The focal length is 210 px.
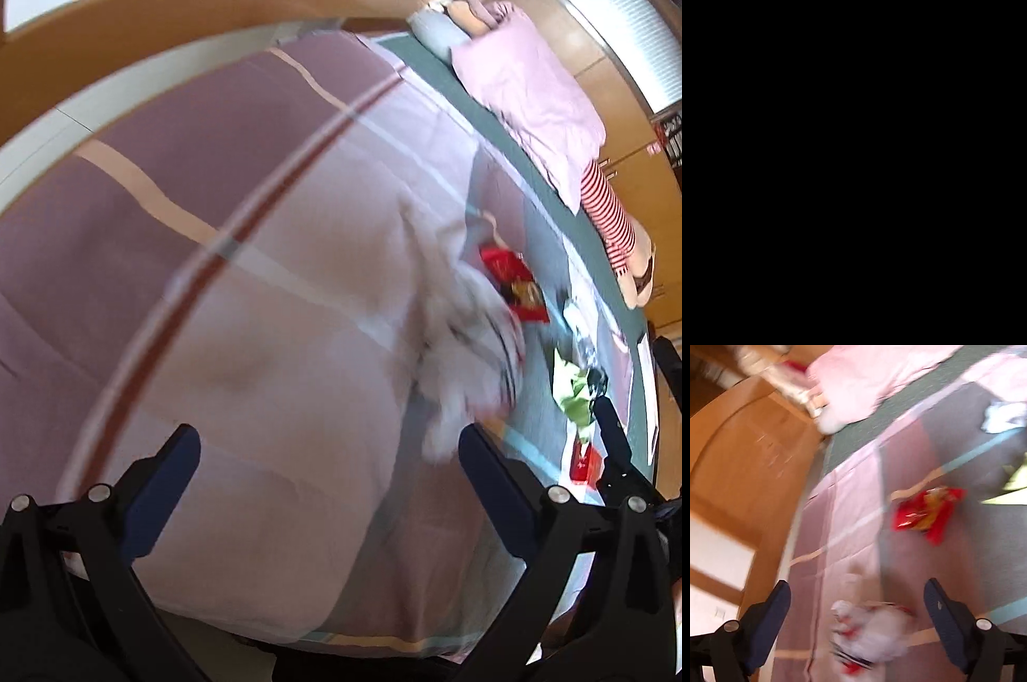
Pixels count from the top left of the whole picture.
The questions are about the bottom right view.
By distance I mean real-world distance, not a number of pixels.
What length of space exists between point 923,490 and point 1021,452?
0.149 metres

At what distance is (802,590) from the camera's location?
389 millimetres

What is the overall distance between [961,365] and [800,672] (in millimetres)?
737

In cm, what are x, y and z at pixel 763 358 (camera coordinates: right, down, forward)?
(-55.2, -91.8, 91.3)

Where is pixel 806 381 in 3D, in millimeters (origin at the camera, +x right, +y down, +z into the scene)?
(-243, -631, 858)

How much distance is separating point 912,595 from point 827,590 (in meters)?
0.168

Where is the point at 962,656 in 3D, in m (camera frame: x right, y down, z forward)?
(0.038, 0.051, 0.058)

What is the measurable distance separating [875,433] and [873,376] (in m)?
0.221

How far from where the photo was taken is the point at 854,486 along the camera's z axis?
1.502 feet

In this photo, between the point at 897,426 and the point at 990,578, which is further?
the point at 897,426

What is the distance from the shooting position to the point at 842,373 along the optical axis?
62.3 centimetres

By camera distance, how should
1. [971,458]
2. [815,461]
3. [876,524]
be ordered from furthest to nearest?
[815,461]
[876,524]
[971,458]

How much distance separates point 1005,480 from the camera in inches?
7.92

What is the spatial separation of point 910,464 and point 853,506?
5.52 inches

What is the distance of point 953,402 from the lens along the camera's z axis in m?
0.346

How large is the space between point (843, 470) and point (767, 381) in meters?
0.632

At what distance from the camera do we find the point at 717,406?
1.658 ft

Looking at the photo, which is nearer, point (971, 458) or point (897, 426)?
point (971, 458)

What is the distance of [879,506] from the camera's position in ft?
1.168

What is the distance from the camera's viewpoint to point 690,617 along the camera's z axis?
106.9cm

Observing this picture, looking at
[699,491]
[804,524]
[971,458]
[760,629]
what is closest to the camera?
[760,629]

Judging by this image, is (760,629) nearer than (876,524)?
Yes

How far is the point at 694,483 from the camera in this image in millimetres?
391
